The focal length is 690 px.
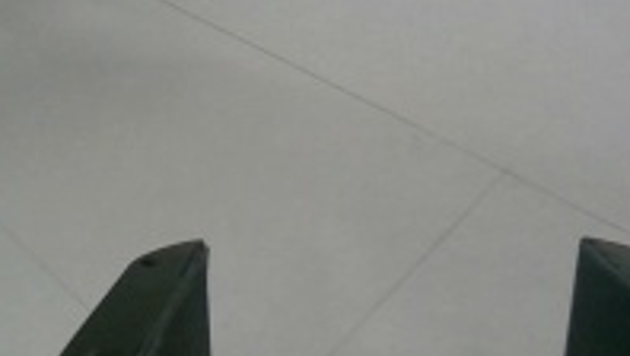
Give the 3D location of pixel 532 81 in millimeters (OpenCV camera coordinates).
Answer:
(60, -26, 193)

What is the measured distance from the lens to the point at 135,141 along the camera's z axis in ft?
0.67

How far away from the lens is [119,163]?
200 millimetres

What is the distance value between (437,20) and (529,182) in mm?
70

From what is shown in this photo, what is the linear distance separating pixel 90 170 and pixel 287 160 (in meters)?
0.06

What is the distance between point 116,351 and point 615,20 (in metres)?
0.18

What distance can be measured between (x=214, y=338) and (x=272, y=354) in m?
0.01

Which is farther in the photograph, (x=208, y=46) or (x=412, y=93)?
(x=208, y=46)

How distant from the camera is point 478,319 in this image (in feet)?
0.48

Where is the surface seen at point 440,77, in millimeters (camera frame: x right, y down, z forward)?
(36, -28, 201)

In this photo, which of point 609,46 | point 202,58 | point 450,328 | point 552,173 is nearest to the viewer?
point 450,328

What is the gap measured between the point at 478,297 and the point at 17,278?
0.12 meters

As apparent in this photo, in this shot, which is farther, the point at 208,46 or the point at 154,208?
the point at 208,46

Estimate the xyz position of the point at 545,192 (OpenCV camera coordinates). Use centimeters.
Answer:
(5.6, 0.4, 16.7)

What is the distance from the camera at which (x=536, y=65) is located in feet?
0.65

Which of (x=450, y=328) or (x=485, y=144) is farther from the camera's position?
(x=485, y=144)

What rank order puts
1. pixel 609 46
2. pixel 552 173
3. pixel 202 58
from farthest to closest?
pixel 202 58 → pixel 609 46 → pixel 552 173

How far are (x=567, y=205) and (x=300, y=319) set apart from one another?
6.9 centimetres

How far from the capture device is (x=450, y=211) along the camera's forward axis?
168mm

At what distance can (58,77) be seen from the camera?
0.23 m

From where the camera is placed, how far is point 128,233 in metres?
0.18

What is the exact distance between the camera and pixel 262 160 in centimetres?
19.1

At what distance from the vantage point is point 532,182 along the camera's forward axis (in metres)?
0.17
